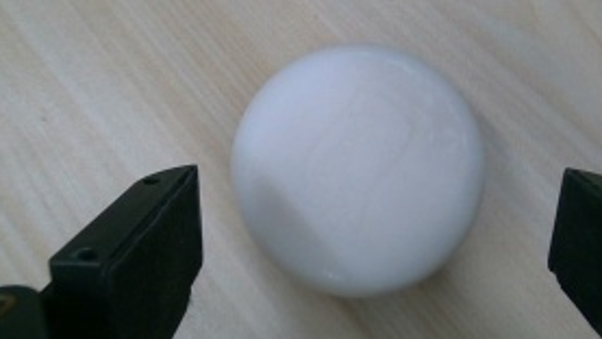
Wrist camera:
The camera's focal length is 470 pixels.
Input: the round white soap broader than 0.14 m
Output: no
